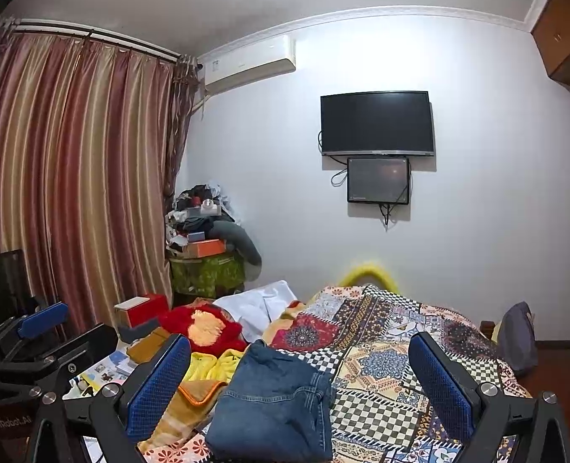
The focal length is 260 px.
Query: At what distance from the camera does the spot at pixel column 289, row 323 appear?
Result: It's roughly 2.9ft from the lens.
Query: As seen in the photo, which lies farther from the camera: the spot at pixel column 265, row 266 or the spot at pixel column 82, row 251?
Result: The spot at pixel column 265, row 266.
Query: Say whether the spot at pixel column 332, row 297 is located less than 6ft from the camera that shot this. Answer yes or no.
Result: yes
Query: Estimate how far from the lens the spot at pixel column 164, row 183 is.
Result: Around 7.0ft.
Query: What is the distance between the camera and the spot at pixel column 404, row 445?
Result: 1.0ft, roughly.
